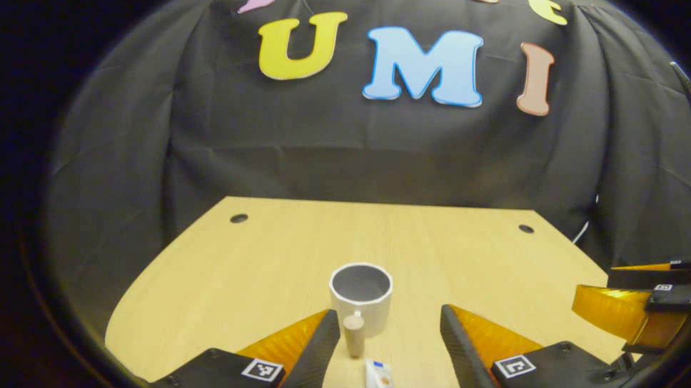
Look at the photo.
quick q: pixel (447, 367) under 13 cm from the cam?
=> no
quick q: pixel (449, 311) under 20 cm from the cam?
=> yes
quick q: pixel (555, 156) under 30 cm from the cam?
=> no
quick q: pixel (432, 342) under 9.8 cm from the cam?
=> no
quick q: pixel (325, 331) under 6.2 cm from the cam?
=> no
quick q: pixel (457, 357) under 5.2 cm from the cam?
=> no
